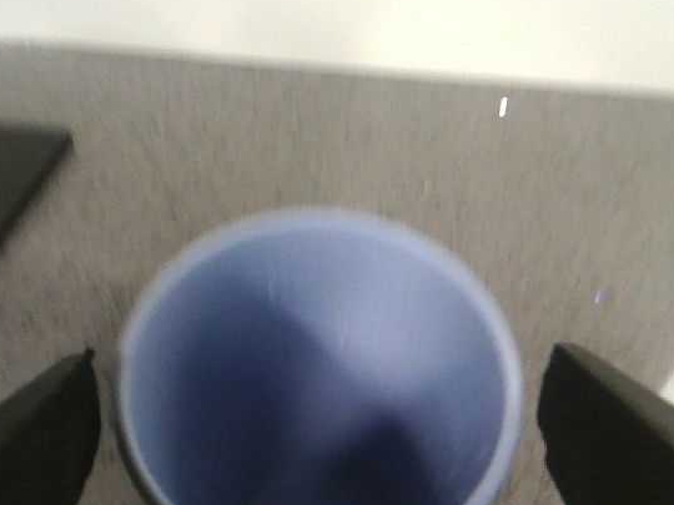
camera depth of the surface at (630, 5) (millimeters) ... 347
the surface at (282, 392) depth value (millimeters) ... 186
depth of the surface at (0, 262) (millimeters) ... 291
